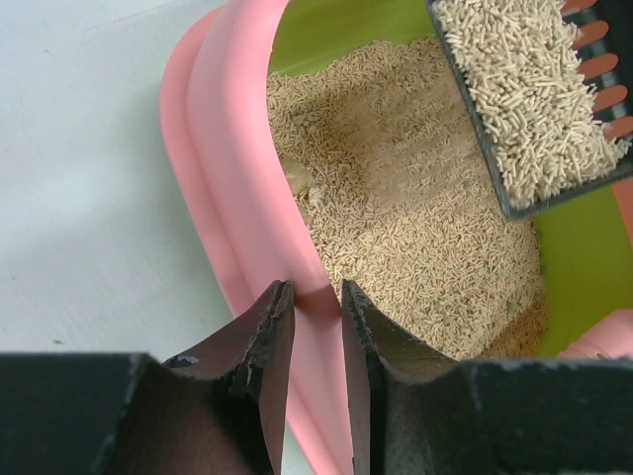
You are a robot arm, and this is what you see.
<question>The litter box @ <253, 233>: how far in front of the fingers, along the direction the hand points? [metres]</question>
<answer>0.016 m</answer>
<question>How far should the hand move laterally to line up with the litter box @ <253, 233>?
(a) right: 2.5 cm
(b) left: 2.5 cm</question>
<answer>(b) left: 2.5 cm</answer>
